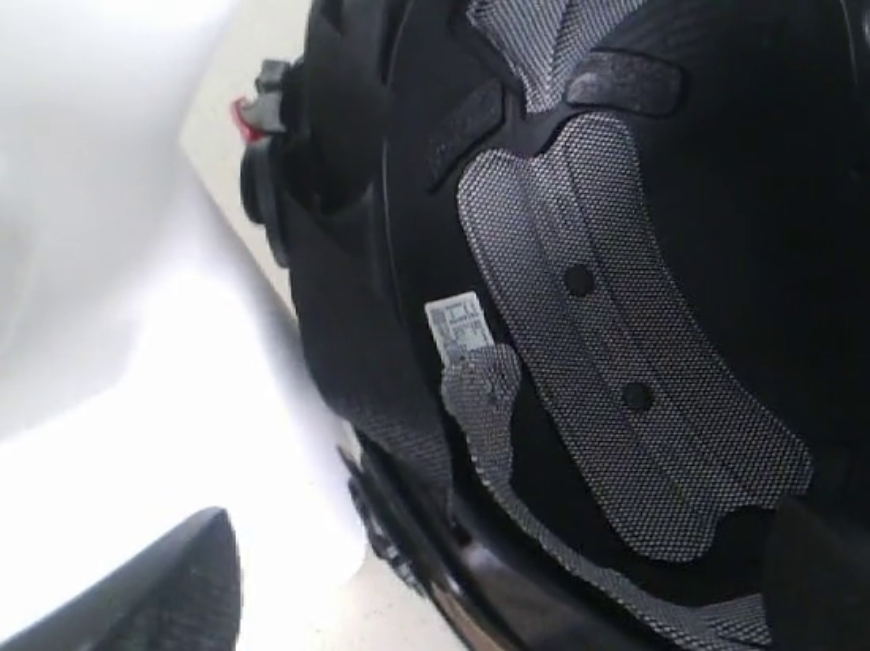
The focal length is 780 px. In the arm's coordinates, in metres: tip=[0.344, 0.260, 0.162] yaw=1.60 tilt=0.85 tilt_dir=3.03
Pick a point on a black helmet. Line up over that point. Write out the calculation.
Black helmet: at (633, 237)
Spot straight below the gripper: (467, 595)
Offset right in the picture ≈ 0.072 m
Offset up in the picture ≈ 0.151 m
Picture right, in the arm's axes = (cos(yaw), sin(yaw)) = (cos(1.60), sin(1.60)) = (-0.029, 1.000)
Picture up, in the arm's axes = (-sin(yaw), cos(yaw)) = (-1.000, -0.029)
Move = offset right * picture right + offset up * picture up = 0.072 * (-0.029, 1.000) + 0.151 * (-1.000, -0.029) = (-0.153, 0.068) m
Target = tip + move = (0.344, 0.260) + (-0.153, 0.068) = (0.191, 0.328) m
Length of the move = sqrt((-0.153)^2 + 0.068^2) = 0.167 m
Already lined up (within 0.02 m)? 0.167 >= 0.02, so no
